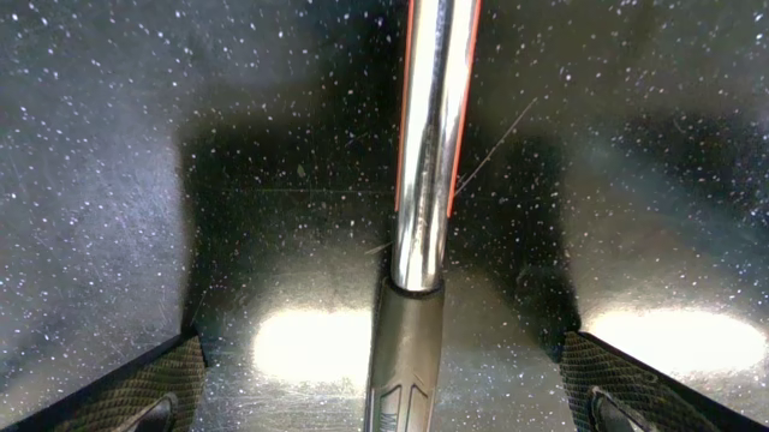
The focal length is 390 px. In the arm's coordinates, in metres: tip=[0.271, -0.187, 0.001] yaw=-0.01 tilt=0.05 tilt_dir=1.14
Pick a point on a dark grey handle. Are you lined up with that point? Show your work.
Dark grey handle: at (403, 361)
Going straight down, the gripper lands at: (383, 340)
Offset right in the picture: about 0.004 m
Offset up in the picture: about 0.005 m (as if seen from straight overhead; perspective puts the point's pixel below the landing spot)
Picture right, in the arm's axes = (cos(yaw), sin(yaw)) = (cos(-0.01), sin(-0.01)) = (1.000, -0.010)
Picture up, in the arm's axes = (-sin(yaw), cos(yaw)) = (0.010, 1.000)
Move = offset right * picture right + offset up * picture up = 0.004 * (1.000, -0.010) + 0.005 * (0.010, 1.000) = (0.004, 0.005) m
Target = tip + move = (0.271, -0.187) + (0.004, 0.005) = (0.275, -0.182) m
Length of the move = sqrt(0.004^2 + 0.005^2) = 0.006 m
Lined up (within 0.02 m)? 0.006 < 0.02, so yes
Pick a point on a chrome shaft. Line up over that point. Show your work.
Chrome shaft: at (427, 133)
Going straight down, the gripper lands at: (383, 340)
Offset right in the picture: about 0.006 m
Offset up in the picture: about 0.055 m
Picture right, in the arm's axes = (cos(yaw), sin(yaw)) = (cos(-0.01), sin(-0.01)) = (1.000, -0.010)
Picture up, in the arm's axes = (-sin(yaw), cos(yaw)) = (0.010, 1.000)
Move = offset right * picture right + offset up * picture up = 0.006 * (1.000, -0.010) + 0.055 * (0.010, 1.000) = (0.007, 0.055) m
Target = tip + move = (0.271, -0.187) + (0.007, 0.055) = (0.278, -0.132) m
Length of the move = sqrt(0.007^2 + 0.055^2) = 0.055 m
Lined up to begin with (within 0.02 m)? 0.055 >= 0.02, so no
